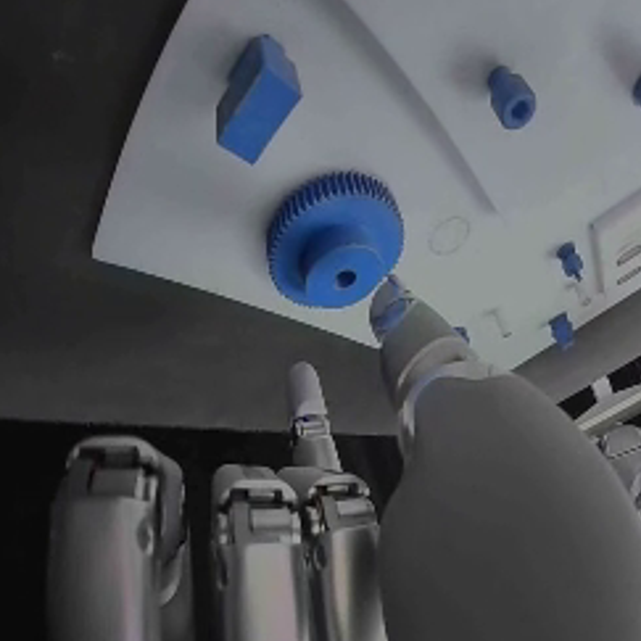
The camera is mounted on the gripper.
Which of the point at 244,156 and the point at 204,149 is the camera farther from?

The point at 204,149.

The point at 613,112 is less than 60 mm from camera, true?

No.

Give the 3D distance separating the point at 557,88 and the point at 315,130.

87 mm.

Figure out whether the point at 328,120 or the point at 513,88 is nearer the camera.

The point at 513,88.

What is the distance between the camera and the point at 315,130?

123 mm.

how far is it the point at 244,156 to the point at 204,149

32 mm.

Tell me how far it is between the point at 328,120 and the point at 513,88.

60 mm.

